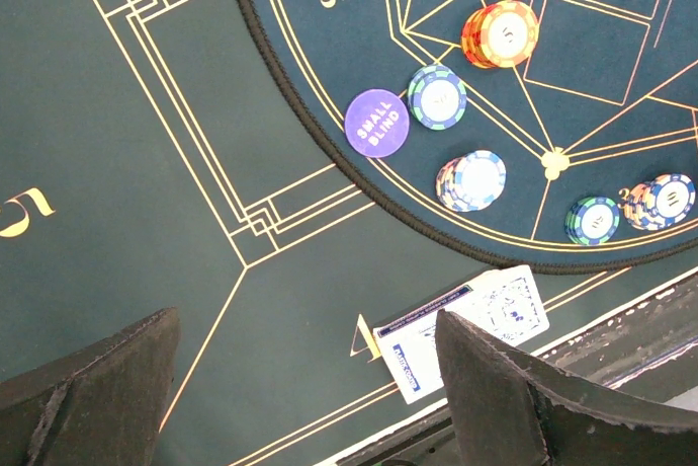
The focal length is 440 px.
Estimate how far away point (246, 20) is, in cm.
28.7
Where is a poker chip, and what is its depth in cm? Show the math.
Position in the image: (435, 90)
Endpoints: (414, 74), (459, 119)
Size in pixels = sqrt((459 - 414)^2 + (119 - 74)^2) = 64 px
True size ≈ 4.4 cm
Distance = focal length * true size / size in pixels = 440 * 4.4 / 64 = 30.3 cm
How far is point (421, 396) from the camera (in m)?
0.360
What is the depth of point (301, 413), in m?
0.370
